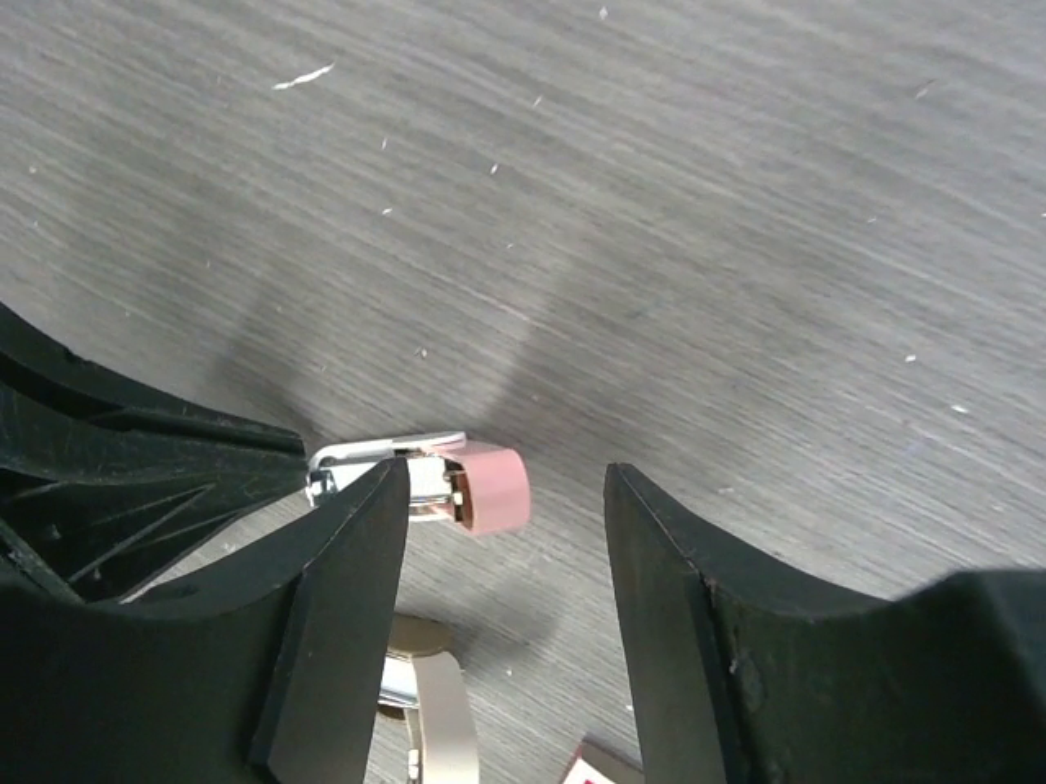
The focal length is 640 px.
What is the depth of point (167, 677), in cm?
5.1
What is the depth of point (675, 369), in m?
0.219
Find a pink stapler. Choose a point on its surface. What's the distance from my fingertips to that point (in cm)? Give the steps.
Where the fingertips would meet: at (504, 476), depth ≈ 14.9 cm
Pink stapler: at (466, 482), depth ≈ 16.6 cm
Forward = object depth − fingertip depth = 16.6 − 14.9 = 1.7 cm
Right of the fingertips ≈ -1.0 cm
Down from the fingertips ≈ 0.4 cm
Total distance = √(forward² + right² + down²) = √(1.7² + (-1.0)² + 0.4²) = 2.0 cm
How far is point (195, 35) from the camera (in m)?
0.247
